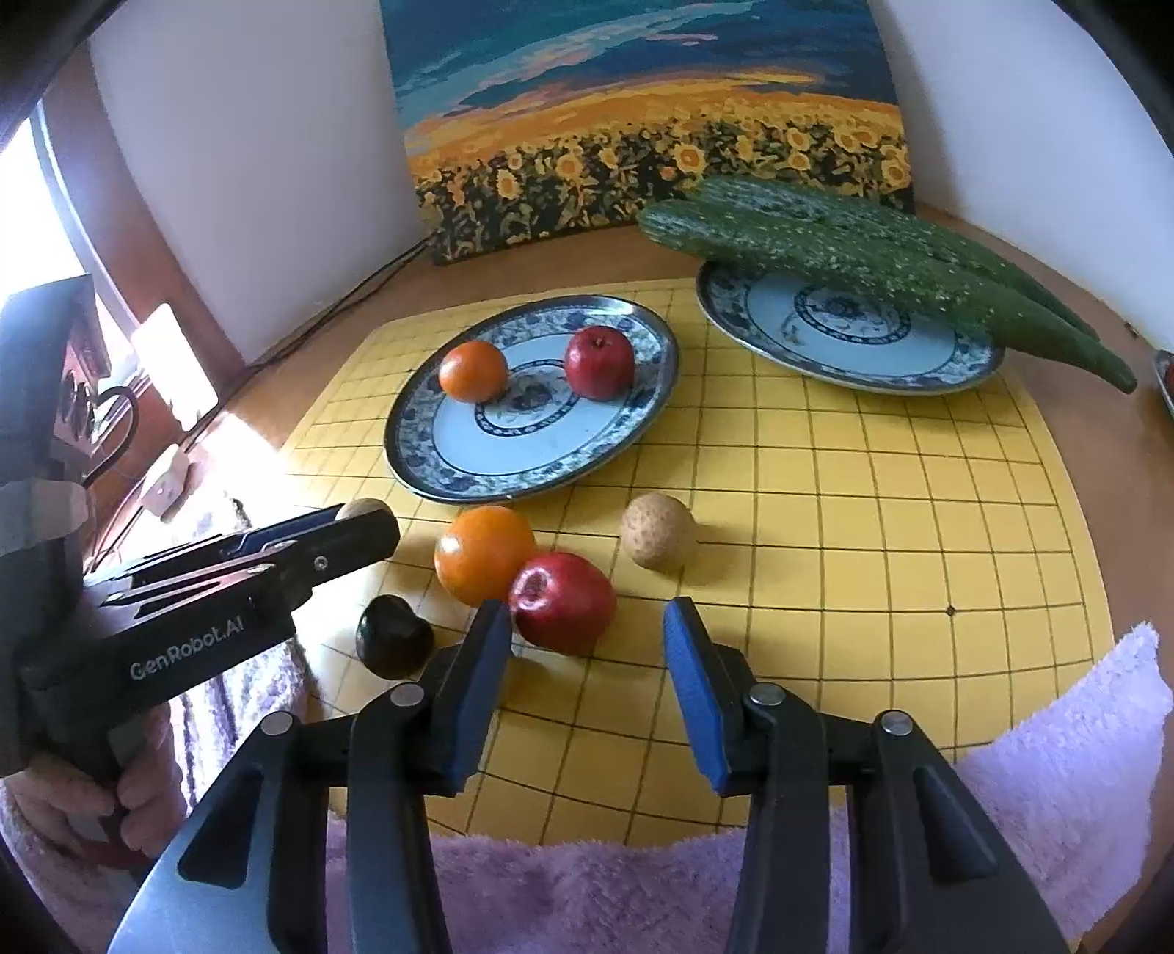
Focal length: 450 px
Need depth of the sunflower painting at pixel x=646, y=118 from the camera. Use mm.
298 mm.

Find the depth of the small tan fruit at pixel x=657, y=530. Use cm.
13.3 cm.

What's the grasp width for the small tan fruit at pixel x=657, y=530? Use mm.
24 mm.

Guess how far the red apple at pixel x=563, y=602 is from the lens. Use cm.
12.0 cm.

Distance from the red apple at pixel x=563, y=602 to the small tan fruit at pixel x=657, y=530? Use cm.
3.6 cm.

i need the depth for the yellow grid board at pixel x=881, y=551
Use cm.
12.9 cm.

